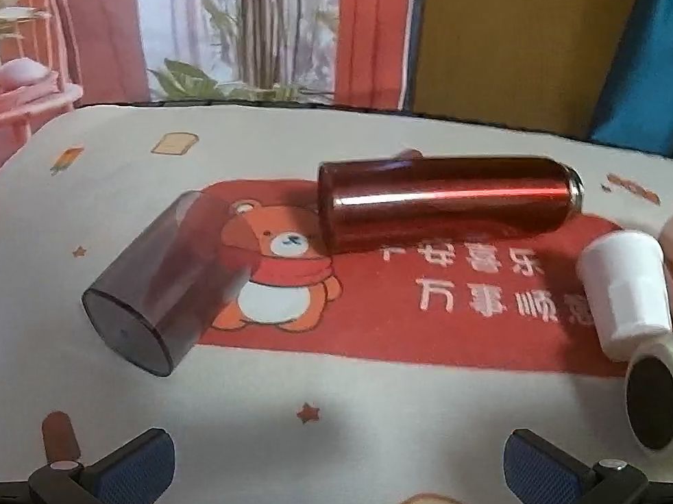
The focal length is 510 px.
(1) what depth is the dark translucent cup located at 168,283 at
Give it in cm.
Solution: ~26.3 cm
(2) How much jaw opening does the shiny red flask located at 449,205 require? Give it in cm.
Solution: ~5.8 cm
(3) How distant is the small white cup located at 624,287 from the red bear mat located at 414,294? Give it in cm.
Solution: ~13.8 cm
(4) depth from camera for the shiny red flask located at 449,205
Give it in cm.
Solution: ~33.8 cm
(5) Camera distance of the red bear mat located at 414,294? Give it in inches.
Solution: ~13.3 in
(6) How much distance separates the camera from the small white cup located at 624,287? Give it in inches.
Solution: ~11.1 in
